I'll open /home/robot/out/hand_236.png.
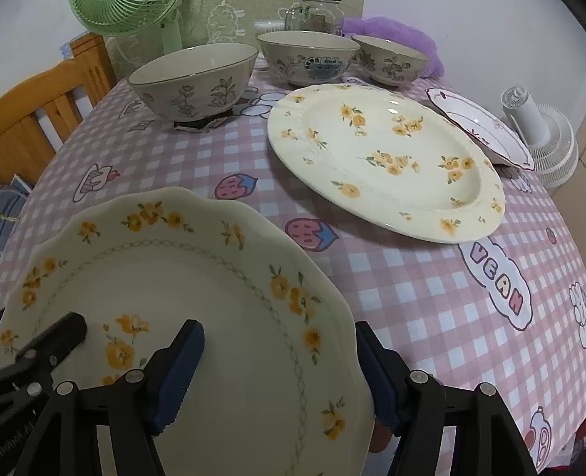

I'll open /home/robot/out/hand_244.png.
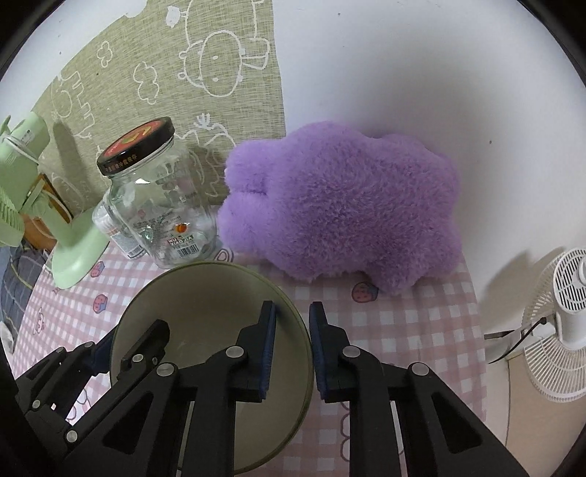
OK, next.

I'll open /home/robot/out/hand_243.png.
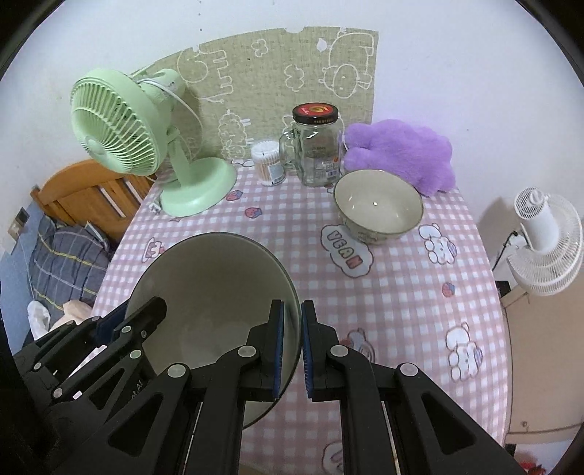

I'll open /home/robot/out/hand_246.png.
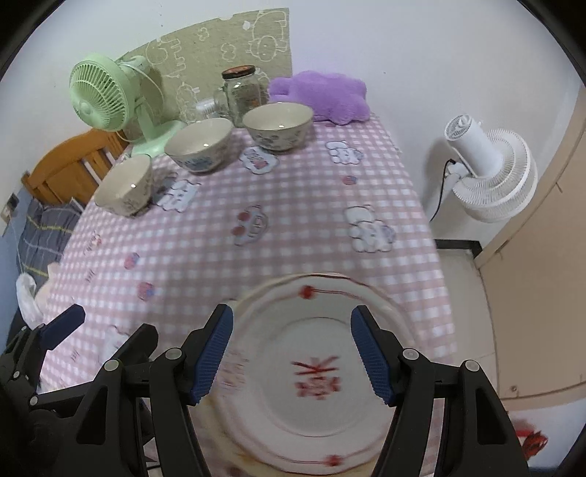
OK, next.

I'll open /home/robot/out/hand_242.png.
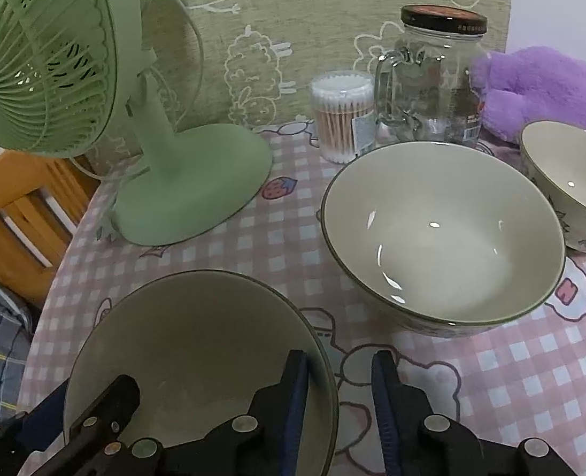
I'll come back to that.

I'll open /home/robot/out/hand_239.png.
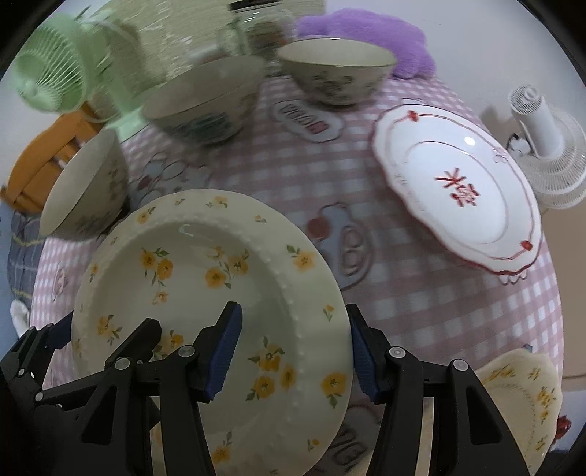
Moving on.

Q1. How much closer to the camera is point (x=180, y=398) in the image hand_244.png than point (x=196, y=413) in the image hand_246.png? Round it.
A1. 5in.

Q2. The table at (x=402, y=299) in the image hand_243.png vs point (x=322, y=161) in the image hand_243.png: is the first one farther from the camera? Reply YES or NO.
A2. NO.

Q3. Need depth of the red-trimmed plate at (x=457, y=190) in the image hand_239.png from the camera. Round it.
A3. Around 6in.

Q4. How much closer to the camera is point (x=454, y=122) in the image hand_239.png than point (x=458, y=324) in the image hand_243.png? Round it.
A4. 3in.

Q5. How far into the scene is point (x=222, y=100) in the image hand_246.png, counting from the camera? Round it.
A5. Around 16in.

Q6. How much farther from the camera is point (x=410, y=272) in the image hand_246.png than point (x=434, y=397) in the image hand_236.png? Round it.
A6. 8in.

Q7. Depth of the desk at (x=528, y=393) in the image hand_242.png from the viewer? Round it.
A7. Around 5in.

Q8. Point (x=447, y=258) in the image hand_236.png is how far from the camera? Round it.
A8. Around 6in.

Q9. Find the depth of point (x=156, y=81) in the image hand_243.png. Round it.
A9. Around 9in.

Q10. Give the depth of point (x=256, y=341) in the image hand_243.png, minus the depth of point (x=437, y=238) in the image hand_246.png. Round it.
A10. -36in.

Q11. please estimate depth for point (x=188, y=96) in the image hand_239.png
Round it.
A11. Around 7in.

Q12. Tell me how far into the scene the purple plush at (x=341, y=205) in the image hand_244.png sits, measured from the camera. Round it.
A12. Around 6in.

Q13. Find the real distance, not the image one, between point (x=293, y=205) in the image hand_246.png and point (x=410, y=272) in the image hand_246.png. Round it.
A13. Around 7in.

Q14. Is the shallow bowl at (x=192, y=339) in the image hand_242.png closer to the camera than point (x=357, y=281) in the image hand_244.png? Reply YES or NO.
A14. YES.

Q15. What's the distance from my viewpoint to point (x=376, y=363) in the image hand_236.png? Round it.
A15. Around 3in.

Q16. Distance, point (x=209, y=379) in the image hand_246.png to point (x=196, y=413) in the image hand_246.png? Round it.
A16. Around 7in.

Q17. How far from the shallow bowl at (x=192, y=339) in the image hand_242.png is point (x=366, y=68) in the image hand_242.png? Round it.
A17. Around 13in.

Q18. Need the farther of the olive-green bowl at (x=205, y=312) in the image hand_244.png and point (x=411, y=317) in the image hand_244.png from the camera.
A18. Point (x=411, y=317) in the image hand_244.png.

